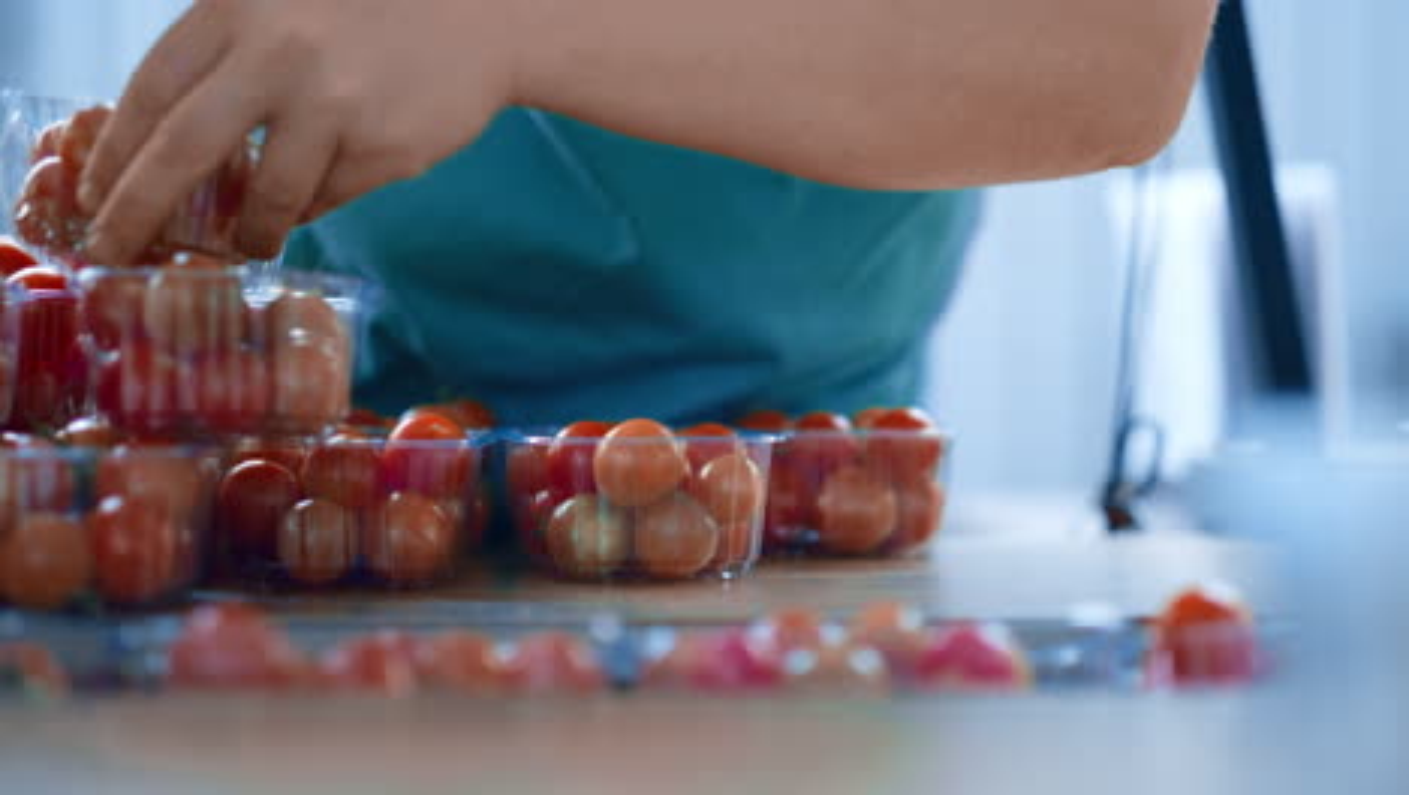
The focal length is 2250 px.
the teal t-shirt depth (from camera) (inches): 50.4
the clear plastic container @ x=221, y=350 depth (from camera) (inches): 33.5
the point at x=546, y=82 depth from viewpoint (inches): 36.4
the point at x=916, y=115 camera depth (inches): 38.2
